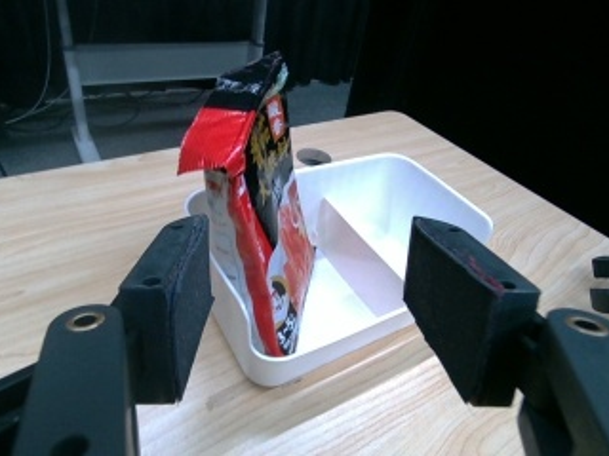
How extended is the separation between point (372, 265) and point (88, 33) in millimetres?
1937

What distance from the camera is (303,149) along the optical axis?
1.933 feet

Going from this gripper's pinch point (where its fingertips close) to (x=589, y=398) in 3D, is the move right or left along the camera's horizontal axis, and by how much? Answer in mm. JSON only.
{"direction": "right", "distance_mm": 35}

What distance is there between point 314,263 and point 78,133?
5.109 ft

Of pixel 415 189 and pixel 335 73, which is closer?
pixel 415 189

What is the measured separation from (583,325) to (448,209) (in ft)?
1.10

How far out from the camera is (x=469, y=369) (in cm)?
8.1

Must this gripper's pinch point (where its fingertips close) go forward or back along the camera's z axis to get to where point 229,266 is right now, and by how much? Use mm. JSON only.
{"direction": "forward", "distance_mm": 141}

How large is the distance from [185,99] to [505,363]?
2276 mm

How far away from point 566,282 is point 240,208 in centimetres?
40.5

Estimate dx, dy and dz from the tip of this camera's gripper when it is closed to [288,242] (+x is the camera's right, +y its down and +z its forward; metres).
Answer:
(-0.013, 0.003, 0.207)

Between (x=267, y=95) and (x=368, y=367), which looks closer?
(x=267, y=95)

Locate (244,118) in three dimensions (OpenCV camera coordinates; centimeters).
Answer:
(-3.3, -5.9, 22.1)

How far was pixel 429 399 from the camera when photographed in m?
0.33

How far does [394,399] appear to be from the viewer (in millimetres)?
319

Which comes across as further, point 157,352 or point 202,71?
point 202,71

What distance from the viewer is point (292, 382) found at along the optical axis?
313 millimetres

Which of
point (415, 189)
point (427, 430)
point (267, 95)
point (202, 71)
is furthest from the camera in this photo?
point (202, 71)

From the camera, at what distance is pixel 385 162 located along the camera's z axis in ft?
1.38

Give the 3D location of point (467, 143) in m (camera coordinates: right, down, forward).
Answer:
(0.496, -0.260, 1.309)

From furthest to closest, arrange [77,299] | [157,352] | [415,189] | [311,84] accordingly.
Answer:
1. [311,84]
2. [415,189]
3. [77,299]
4. [157,352]

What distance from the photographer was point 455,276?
84mm

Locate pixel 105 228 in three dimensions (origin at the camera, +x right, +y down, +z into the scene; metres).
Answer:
(-0.198, 0.001, 0.396)

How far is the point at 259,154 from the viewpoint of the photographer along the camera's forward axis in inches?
11.09

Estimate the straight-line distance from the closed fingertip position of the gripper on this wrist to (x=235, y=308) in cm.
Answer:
15.9

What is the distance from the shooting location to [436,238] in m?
0.09

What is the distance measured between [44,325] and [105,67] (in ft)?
4.90
